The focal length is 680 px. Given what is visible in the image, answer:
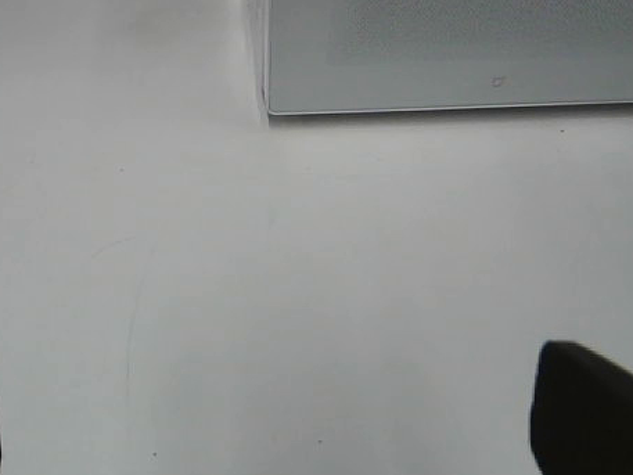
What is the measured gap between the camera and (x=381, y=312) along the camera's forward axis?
44.2cm

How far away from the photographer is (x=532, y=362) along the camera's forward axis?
1.399 ft

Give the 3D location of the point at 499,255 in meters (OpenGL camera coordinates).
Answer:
(0.124, -0.012, -0.478)

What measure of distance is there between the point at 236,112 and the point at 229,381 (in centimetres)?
24.6

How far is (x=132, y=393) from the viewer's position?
0.394 m

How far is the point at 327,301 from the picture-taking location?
44.5 centimetres

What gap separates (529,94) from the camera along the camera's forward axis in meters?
0.558

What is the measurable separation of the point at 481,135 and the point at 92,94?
0.321 metres

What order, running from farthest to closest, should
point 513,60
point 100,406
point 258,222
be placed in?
point 513,60 > point 258,222 > point 100,406

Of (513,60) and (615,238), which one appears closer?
(615,238)

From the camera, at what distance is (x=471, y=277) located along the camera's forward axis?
1.524 feet

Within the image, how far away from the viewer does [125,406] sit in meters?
0.388

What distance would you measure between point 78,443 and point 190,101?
0.986ft

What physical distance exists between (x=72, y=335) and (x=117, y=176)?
5.50 inches

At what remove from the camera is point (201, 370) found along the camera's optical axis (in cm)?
40.7

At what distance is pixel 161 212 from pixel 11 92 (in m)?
0.193

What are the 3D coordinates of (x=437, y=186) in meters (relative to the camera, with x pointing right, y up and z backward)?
(0.089, 0.038, -0.518)

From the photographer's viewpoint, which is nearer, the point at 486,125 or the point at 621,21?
the point at 621,21

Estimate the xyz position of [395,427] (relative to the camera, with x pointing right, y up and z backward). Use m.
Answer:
(0.044, -0.108, -0.393)

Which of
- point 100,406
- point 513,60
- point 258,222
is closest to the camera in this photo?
point 100,406

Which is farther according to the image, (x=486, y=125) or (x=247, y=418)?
(x=486, y=125)

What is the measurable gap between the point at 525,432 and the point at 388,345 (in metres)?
0.090

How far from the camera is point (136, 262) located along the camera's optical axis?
456 mm
